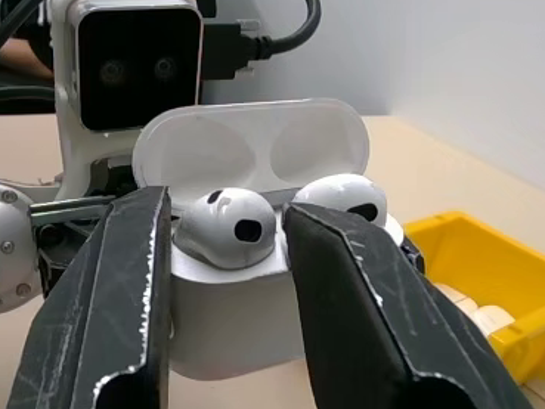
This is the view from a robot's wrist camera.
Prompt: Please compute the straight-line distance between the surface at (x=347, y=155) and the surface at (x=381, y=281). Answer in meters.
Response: ~0.073 m

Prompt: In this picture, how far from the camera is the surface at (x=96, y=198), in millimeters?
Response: ~207 mm

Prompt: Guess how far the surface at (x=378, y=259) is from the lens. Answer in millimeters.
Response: ~75 mm

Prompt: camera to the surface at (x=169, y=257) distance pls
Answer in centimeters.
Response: ~8.1 cm

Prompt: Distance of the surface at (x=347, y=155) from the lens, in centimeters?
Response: ~14.2 cm

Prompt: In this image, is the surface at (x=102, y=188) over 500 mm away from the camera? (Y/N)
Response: N

